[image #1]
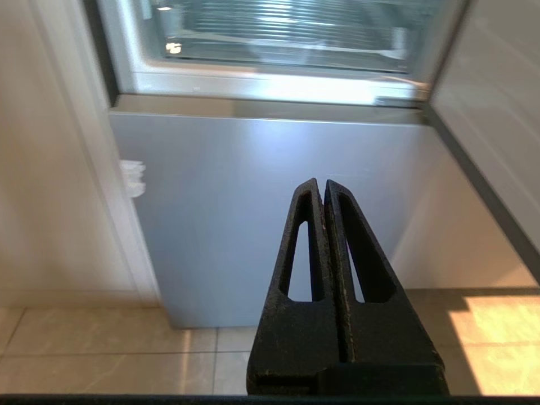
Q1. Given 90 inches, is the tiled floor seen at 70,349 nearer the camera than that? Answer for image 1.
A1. Yes

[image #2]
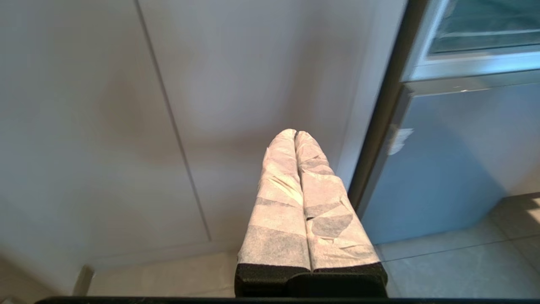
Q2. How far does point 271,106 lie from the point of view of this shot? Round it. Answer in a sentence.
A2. Along the camera's viewing axis, point 271,106 is 28 inches out.

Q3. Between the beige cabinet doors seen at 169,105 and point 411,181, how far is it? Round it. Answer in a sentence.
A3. The beige cabinet doors seen at 169,105 lie at a distance from point 411,181 of about 31 inches.

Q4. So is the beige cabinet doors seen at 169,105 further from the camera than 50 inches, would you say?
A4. No

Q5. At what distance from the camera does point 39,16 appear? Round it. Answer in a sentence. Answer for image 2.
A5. The image puts point 39,16 at a depth of 19 inches.

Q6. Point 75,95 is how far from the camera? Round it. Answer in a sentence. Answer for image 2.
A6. Point 75,95 lies at roughly 23 inches from the camera.

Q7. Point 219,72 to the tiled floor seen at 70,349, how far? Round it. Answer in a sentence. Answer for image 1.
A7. The distance from point 219,72 to the tiled floor seen at 70,349 is 39 inches.

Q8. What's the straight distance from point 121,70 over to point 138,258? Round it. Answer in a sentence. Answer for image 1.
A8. The estimated distance from point 138,258 to point 121,70 is 23 inches.

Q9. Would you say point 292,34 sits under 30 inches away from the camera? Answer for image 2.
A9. Yes

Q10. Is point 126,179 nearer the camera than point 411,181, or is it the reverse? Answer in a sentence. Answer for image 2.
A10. Out of point 126,179 and point 411,181, closest to the camera is point 126,179.

